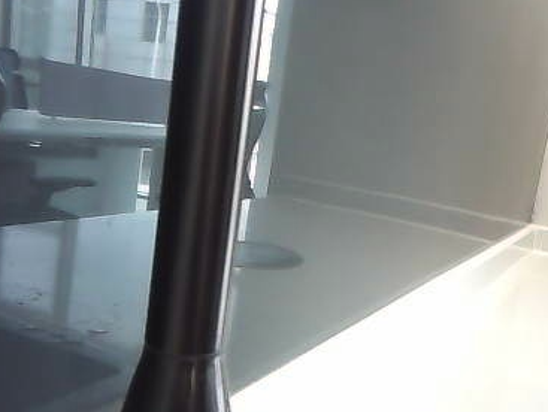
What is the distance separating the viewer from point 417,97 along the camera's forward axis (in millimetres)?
630

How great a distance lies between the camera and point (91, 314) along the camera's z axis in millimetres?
311

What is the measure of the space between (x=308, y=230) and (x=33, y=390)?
0.799 feet

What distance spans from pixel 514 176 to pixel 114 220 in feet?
2.800

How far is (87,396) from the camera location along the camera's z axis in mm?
318

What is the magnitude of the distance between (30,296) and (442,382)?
40.7 cm

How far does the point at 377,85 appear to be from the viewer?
1.809 ft

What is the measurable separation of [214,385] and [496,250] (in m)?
0.874

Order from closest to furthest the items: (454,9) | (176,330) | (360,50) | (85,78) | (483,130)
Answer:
(176,330) < (85,78) < (360,50) < (454,9) < (483,130)

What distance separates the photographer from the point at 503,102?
2.958 ft

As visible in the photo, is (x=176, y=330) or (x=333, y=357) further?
(x=333, y=357)

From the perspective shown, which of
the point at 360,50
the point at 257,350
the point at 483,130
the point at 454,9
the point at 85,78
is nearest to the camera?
the point at 85,78

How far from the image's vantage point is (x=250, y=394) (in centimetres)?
42.8

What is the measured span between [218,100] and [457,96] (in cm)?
57.9

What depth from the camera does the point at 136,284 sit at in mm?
332

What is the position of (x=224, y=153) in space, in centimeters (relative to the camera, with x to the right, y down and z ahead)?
(-1.4, -1.5, 20.1)

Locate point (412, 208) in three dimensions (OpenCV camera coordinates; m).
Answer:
(0.139, 0.002, 0.670)

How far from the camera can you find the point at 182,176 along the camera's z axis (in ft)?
0.657

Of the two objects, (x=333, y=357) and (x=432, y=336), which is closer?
(x=333, y=357)

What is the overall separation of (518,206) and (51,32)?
0.986 metres

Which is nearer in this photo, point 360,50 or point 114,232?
point 114,232

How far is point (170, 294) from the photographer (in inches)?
8.07

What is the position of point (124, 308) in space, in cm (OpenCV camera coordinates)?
(-7.0, 4.9, 32.9)
